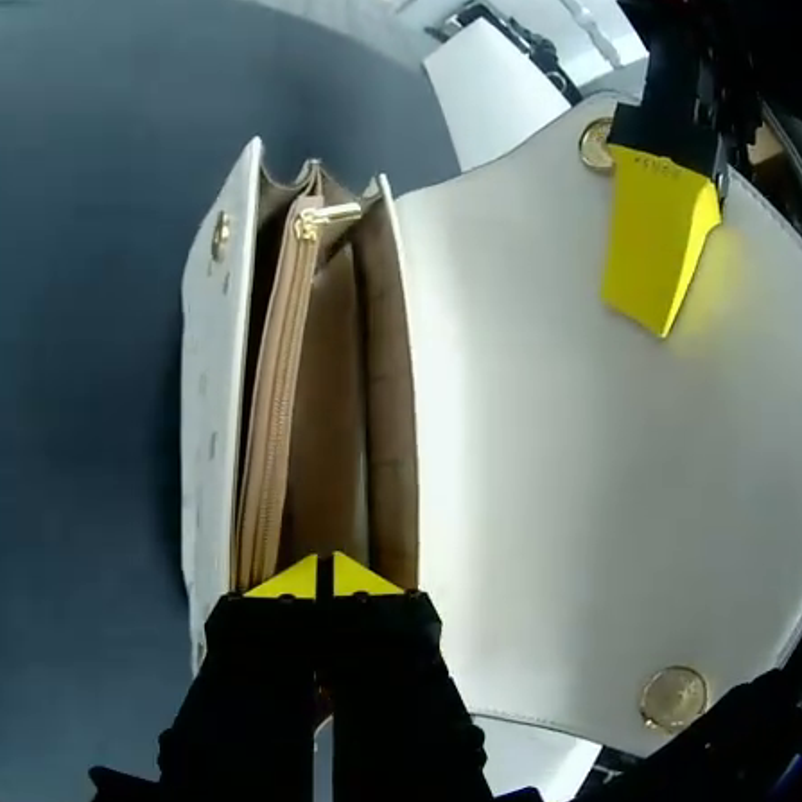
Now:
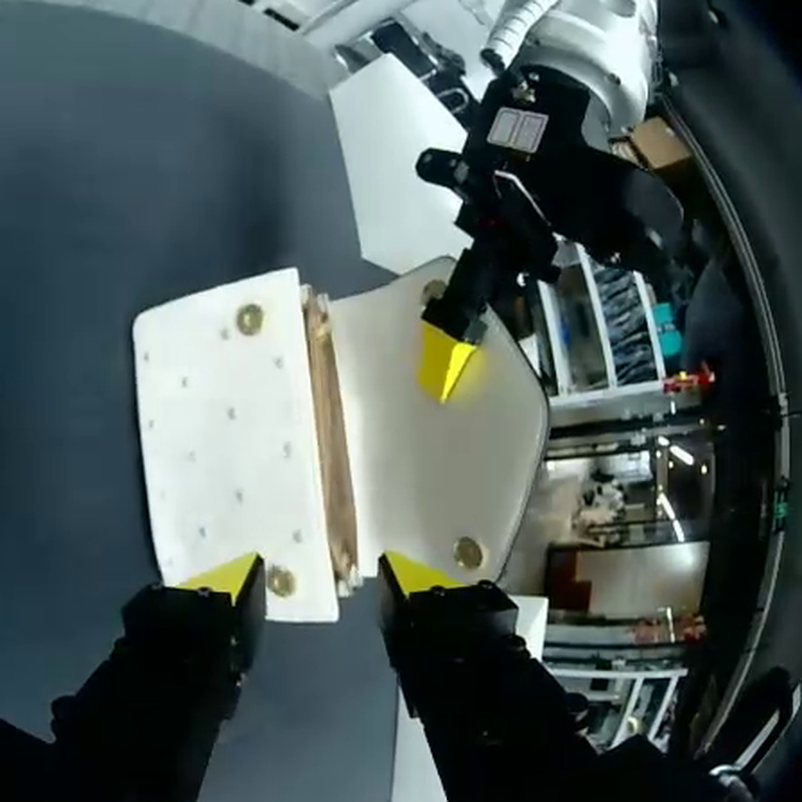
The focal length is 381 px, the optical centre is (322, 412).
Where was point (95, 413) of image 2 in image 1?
[127, 422]
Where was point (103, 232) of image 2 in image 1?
[147, 203]
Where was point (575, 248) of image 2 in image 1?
hidden
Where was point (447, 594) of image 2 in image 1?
on the gripper
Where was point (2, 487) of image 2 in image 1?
[10, 503]
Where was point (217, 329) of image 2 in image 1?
moved
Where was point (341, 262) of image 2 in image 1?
hidden
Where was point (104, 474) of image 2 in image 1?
[135, 498]
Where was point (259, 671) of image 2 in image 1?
hidden
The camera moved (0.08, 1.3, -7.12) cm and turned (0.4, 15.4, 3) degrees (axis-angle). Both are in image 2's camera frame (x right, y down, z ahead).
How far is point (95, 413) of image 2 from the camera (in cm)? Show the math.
Same point in image 1: (127, 422)
Lens distortion: too large to triangulate
Depth by eye ≈ 22.4 cm
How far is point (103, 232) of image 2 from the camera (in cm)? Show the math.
Same point in image 1: (147, 203)
Lens distortion: too large to triangulate
Depth by eye ≈ 23.3 cm
